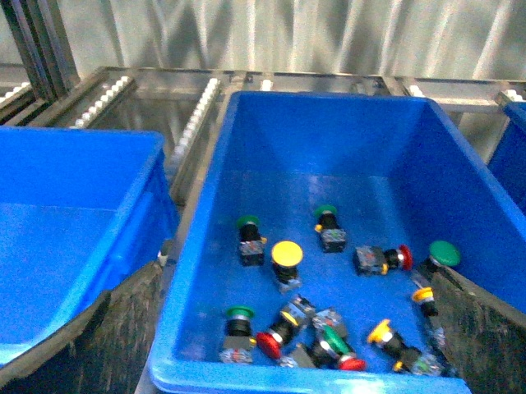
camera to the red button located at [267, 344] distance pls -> ~36.2 cm
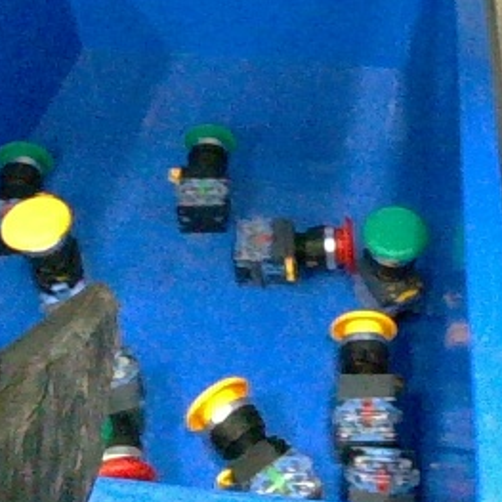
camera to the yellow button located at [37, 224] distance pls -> ~43.9 cm
